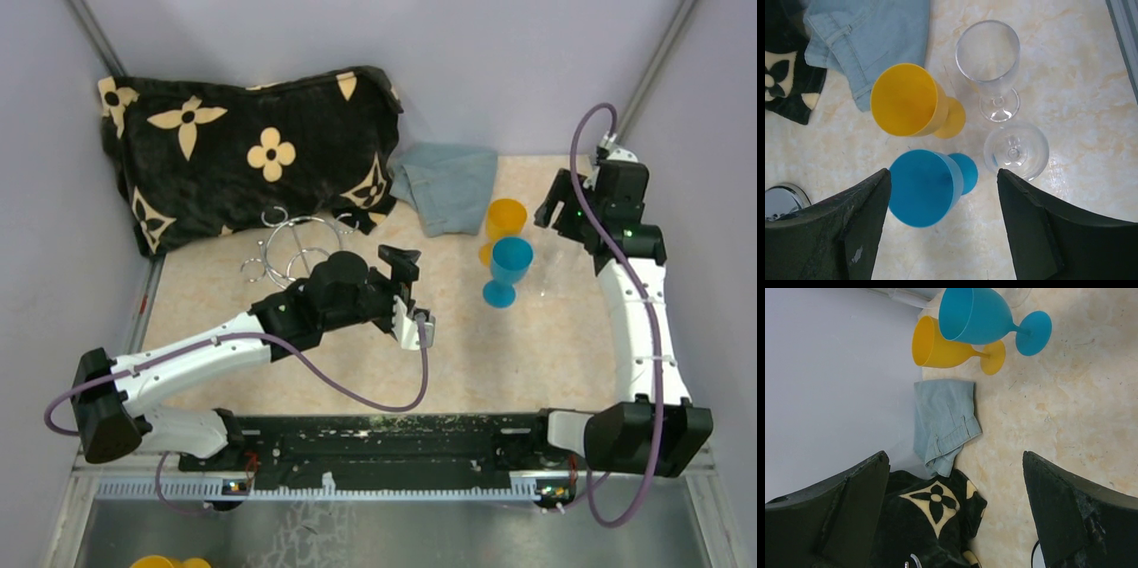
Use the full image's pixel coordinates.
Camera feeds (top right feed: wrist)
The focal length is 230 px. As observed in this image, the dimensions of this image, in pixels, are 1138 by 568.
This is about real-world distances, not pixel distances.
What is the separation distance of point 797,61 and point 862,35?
0.462 feet

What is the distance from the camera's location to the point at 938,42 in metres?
0.423

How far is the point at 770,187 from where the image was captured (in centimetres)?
51.1

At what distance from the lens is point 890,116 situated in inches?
11.24

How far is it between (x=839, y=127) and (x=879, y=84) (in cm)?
25.5

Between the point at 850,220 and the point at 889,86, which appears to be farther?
the point at 889,86

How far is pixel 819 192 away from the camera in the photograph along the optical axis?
18.75 inches

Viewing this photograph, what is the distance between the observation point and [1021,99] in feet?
1.252

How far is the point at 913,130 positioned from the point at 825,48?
299 millimetres

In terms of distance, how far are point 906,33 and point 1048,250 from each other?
42.3 centimetres

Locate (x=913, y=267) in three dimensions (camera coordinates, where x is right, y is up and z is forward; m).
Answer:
(-0.070, -0.232, 0.417)

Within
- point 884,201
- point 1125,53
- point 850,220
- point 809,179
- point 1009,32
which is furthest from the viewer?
point 809,179

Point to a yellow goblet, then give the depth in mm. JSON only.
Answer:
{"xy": [908, 99], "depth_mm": 317}

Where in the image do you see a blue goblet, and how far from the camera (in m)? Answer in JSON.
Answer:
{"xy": [925, 186], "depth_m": 0.316}

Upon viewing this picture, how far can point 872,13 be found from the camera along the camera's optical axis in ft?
1.393

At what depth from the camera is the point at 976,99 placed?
401 millimetres

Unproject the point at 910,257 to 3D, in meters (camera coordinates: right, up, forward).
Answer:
(-0.076, -0.213, 0.419)

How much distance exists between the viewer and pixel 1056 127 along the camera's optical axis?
36.6cm

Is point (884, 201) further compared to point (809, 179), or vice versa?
point (809, 179)
